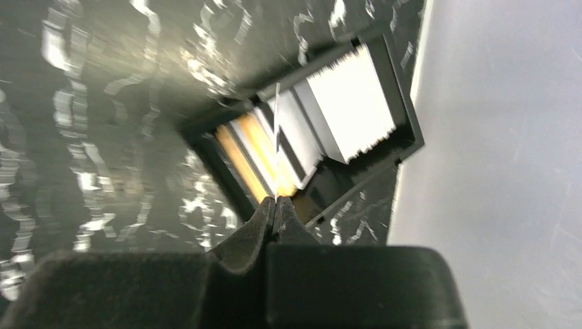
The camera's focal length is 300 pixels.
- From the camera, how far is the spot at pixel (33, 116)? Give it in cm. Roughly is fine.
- roughly 22 cm
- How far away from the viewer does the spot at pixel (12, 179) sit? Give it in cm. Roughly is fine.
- roughly 22 cm
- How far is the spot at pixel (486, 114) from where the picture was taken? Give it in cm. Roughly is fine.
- roughly 31 cm
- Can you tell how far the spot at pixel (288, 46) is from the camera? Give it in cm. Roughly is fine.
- roughly 28 cm
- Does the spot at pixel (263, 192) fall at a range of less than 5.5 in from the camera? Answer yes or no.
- no
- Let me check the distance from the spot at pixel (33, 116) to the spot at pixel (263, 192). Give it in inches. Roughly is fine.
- roughly 7 in
